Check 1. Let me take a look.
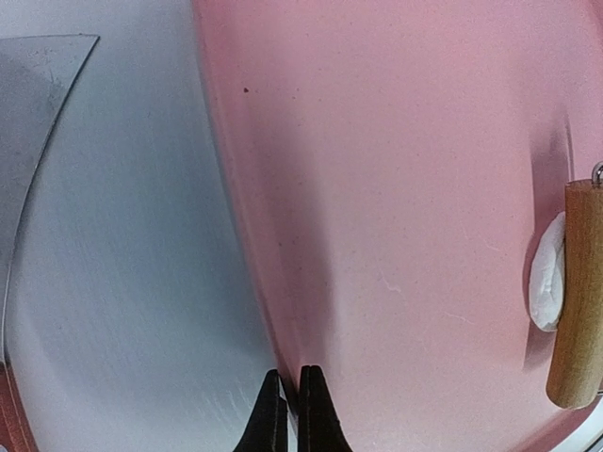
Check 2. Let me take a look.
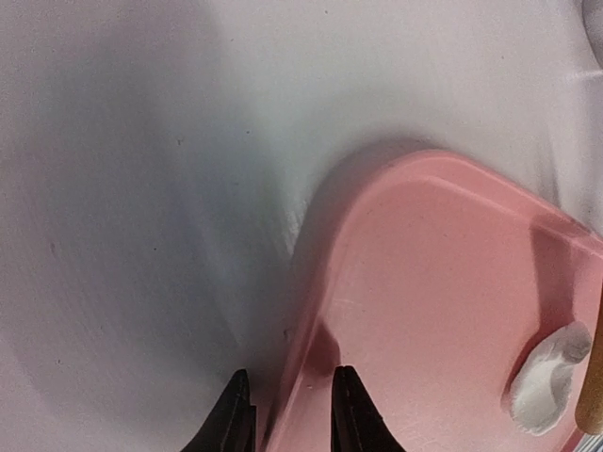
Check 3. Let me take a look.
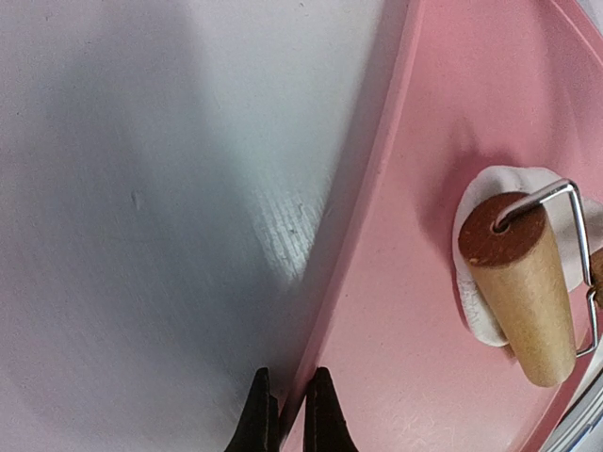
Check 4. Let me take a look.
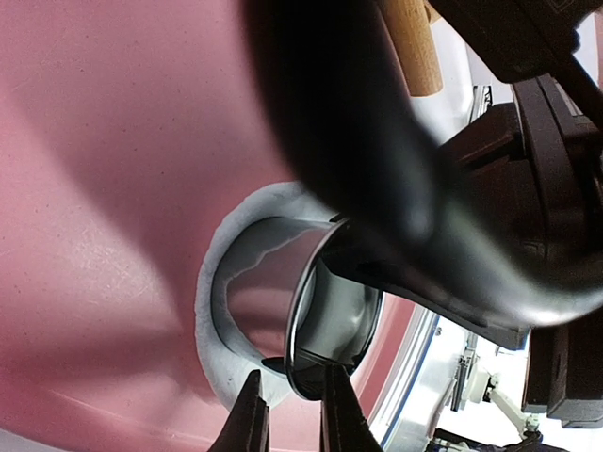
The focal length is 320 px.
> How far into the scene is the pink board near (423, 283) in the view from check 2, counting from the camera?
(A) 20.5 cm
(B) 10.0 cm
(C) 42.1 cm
B
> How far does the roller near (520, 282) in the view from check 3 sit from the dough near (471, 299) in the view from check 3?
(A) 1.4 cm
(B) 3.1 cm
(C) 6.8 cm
B
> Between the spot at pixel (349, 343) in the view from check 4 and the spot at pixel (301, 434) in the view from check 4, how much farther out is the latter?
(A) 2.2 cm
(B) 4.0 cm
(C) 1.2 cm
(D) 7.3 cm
A
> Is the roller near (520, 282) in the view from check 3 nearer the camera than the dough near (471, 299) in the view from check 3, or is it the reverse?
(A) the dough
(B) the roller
B
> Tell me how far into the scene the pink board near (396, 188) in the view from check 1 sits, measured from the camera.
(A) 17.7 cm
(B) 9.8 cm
B
